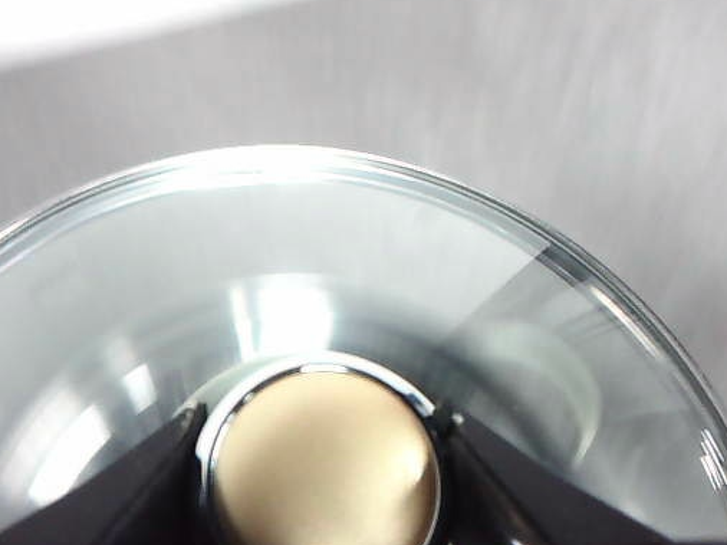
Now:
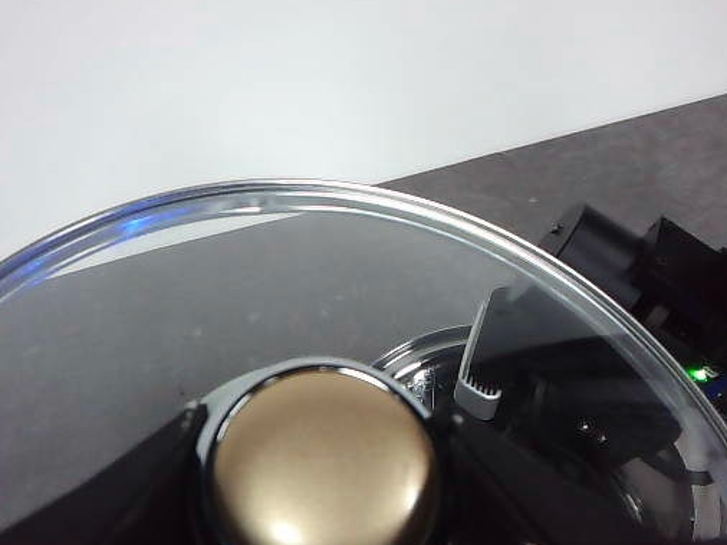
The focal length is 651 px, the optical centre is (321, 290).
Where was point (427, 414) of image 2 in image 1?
on the gripper
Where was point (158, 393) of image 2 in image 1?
out of view
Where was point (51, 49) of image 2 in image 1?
out of view
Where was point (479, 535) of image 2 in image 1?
on the gripper
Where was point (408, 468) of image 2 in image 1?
moved
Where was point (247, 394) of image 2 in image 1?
moved
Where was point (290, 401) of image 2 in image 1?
moved
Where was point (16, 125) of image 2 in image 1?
out of view
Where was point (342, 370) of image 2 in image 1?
moved
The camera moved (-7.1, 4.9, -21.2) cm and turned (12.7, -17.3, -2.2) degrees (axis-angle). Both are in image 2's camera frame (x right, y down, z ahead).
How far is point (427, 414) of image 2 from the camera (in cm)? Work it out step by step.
In image 1: it moves with the camera, so can't triangulate
Depth ≈ 11.9 cm
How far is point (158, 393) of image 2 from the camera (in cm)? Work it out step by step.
In image 1: out of view, so can't triangulate
Depth ≈ 67.5 cm
